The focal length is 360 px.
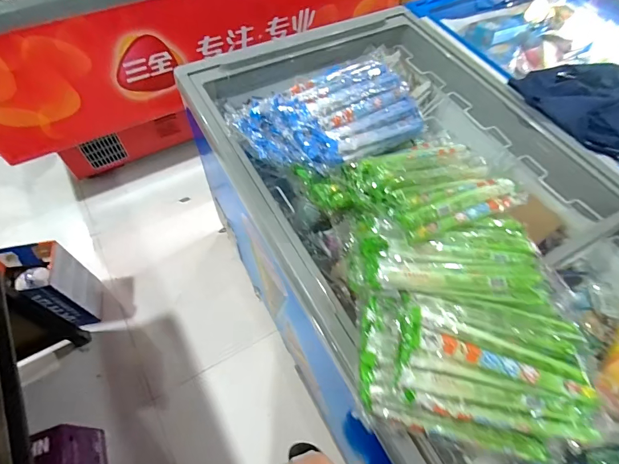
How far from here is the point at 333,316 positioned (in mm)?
654

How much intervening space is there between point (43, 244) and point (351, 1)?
1614 millimetres

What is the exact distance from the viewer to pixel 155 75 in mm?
1448

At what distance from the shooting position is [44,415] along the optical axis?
119.4 centimetres

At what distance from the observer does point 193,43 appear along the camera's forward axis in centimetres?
147.9

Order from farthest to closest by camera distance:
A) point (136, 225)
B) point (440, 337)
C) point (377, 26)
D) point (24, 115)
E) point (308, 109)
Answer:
point (136, 225) > point (24, 115) > point (377, 26) > point (308, 109) > point (440, 337)

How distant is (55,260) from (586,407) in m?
1.370

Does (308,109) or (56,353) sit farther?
(56,353)

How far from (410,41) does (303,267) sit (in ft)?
2.955

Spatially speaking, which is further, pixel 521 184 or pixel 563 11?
pixel 563 11

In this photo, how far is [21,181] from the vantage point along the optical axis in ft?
5.666

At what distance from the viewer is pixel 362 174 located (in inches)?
25.54

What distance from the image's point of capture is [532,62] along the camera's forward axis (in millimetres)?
1275

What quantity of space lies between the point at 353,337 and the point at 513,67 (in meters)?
1.199

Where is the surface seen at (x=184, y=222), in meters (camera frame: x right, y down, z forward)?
(-0.588, -0.047, 1.718)

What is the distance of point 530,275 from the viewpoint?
59.6 cm

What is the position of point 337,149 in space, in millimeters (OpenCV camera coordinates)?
(53, -153, 679)

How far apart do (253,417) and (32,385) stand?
0.747 metres

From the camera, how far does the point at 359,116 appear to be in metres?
0.729

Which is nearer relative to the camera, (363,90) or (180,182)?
(363,90)

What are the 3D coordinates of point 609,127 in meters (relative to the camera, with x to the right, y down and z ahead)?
(0.747, -0.261, 0.909)

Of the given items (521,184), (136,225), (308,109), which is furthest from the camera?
(136,225)

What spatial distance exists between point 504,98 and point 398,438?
91.3cm
